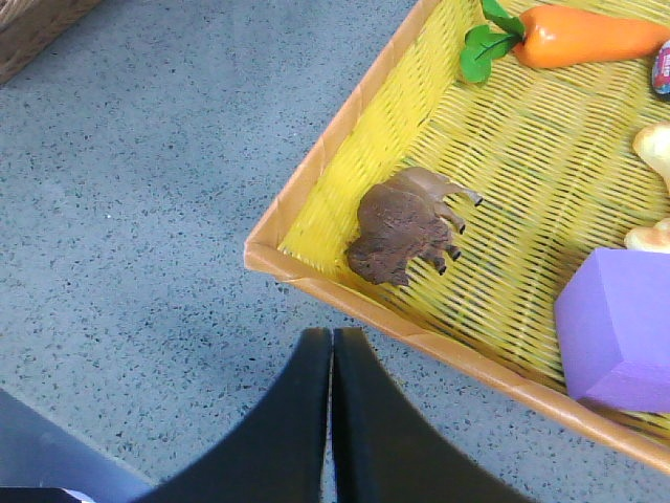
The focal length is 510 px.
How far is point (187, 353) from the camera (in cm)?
28.2
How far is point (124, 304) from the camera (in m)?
0.293
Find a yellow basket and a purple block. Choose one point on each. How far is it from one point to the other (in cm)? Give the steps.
Yellow basket: at (345, 115), depth ≈ 26.9 cm
Purple block: at (618, 330), depth ≈ 22.9 cm
Gap in the image plane ≈ 15.8 cm
Depth gap = 26.9 - 22.9 = 4.0 cm
Total distance = sqrt(gap in the image plane^2 + depth gap^2) = sqrt(15.8^2 + 4.0^2) = 16.3 cm
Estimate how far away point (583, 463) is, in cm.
26.7
